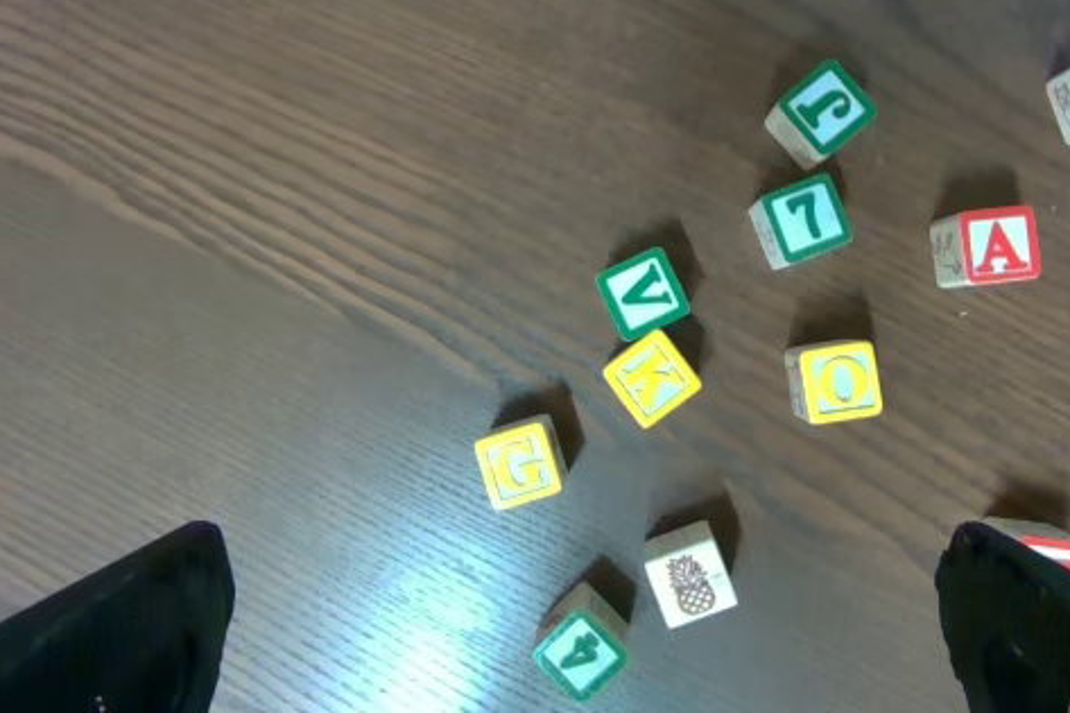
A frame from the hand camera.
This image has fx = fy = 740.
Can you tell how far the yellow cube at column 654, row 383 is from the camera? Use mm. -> 299 mm
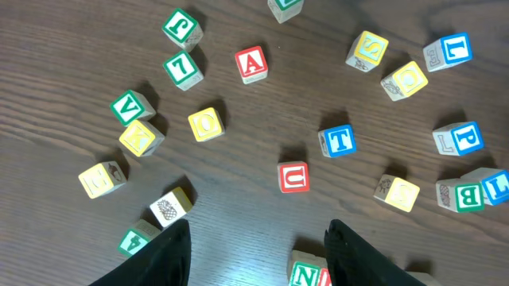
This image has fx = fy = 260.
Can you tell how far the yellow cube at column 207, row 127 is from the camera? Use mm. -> 280 mm
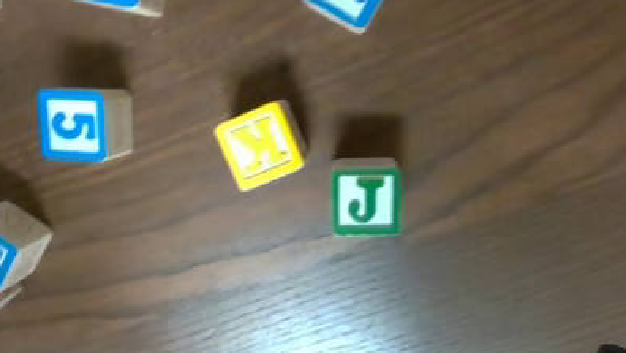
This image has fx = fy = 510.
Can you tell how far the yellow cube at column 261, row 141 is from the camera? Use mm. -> 217 mm
